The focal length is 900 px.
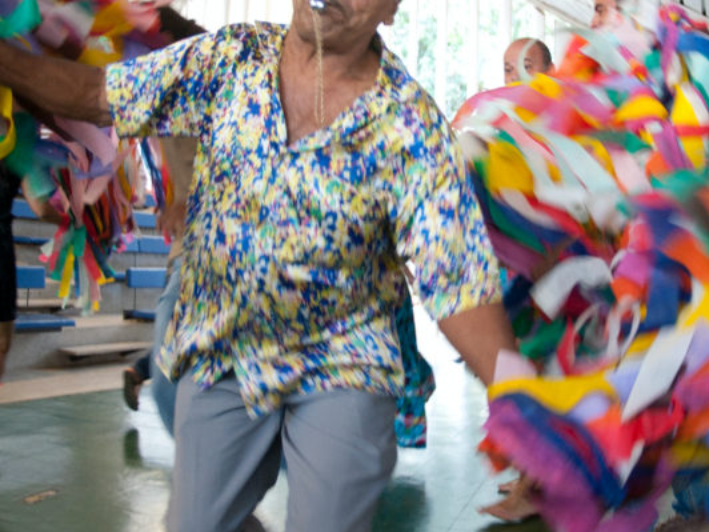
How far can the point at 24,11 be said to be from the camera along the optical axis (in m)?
1.95

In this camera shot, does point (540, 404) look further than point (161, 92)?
No

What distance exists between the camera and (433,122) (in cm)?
171

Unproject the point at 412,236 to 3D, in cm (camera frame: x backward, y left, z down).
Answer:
(-165, -11, -5)

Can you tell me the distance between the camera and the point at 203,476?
1.84 m

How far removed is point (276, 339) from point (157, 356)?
457mm

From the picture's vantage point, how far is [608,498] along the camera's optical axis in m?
1.37

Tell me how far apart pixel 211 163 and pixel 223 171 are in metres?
0.05

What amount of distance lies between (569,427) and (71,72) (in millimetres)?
1144

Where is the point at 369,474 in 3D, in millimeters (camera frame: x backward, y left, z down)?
(-1752, -31, 409)

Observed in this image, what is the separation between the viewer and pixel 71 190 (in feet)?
9.34

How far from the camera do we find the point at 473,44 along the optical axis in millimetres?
20899

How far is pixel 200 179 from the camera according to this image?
1825 mm

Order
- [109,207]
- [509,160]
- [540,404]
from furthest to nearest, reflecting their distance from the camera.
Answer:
[109,207], [509,160], [540,404]

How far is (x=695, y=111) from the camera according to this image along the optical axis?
1.98 meters

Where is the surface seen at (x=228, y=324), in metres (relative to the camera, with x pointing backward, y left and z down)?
(-1.79, 0.25, 0.12)

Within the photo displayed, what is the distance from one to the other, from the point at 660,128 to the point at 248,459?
1.12 m

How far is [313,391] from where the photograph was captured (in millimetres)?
1776

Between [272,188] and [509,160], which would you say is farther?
[509,160]

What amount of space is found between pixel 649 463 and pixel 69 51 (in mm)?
1587

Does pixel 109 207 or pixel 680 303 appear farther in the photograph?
pixel 109 207

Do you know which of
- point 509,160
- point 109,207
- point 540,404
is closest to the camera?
point 540,404

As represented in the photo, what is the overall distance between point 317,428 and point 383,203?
46cm
